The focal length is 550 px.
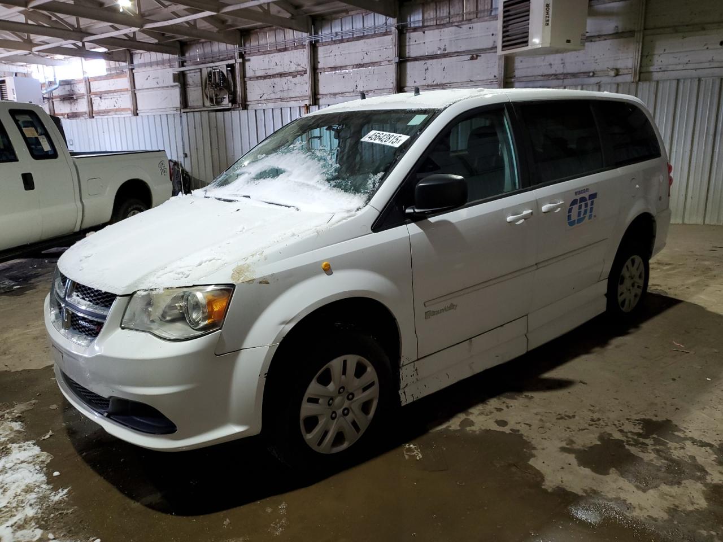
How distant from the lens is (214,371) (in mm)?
2133

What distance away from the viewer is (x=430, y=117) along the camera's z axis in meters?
2.86

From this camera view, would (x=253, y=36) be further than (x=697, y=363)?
Yes

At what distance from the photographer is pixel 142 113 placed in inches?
573

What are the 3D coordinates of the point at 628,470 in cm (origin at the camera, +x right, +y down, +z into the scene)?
(123, 92, 254)

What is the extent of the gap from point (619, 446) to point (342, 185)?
1.90 m

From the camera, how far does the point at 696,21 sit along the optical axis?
24.0ft

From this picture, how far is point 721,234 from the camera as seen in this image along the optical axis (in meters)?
7.34

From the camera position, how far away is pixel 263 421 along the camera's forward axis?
92.0 inches

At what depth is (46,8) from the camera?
9281 millimetres

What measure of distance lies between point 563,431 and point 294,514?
4.82ft

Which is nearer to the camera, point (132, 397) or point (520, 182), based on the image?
point (132, 397)

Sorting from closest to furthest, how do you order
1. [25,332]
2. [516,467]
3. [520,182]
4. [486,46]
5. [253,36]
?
[516,467] → [520,182] → [25,332] → [486,46] → [253,36]

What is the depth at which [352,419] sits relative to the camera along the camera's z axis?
2578 millimetres

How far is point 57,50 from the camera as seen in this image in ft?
41.1

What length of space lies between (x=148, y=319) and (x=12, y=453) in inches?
54.4

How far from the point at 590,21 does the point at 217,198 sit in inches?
284

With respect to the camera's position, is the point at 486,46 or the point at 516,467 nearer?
the point at 516,467

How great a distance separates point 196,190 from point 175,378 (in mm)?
1725

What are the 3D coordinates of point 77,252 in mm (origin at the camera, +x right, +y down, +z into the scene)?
(-1445, -96, 2803)

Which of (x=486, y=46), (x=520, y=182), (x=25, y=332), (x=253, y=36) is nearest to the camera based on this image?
(x=520, y=182)

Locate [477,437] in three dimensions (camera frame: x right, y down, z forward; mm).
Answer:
(598, 860, 2844)

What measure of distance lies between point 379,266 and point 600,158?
2021 mm
